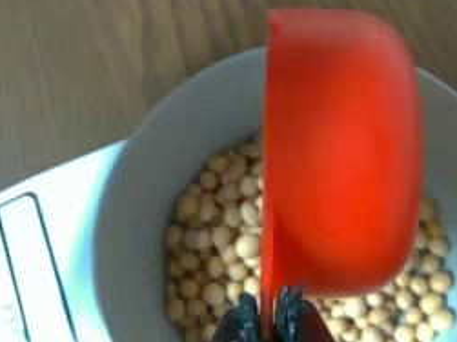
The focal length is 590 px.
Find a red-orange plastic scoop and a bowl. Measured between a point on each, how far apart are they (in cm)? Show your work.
Red-orange plastic scoop: at (341, 113), depth ≈ 10.8 cm
Bowl: at (208, 117), depth ≈ 19.4 cm
Gap in the image plane ≈ 3.1 cm
Depth gap = 19.4 - 10.8 = 8.6 cm
Straight-line distance = √(gap in the image plane² + depth gap²) = √(3.1² + 8.6²) = 9.1 cm
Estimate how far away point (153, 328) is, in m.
0.18
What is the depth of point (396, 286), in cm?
18.8
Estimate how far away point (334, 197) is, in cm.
10.5
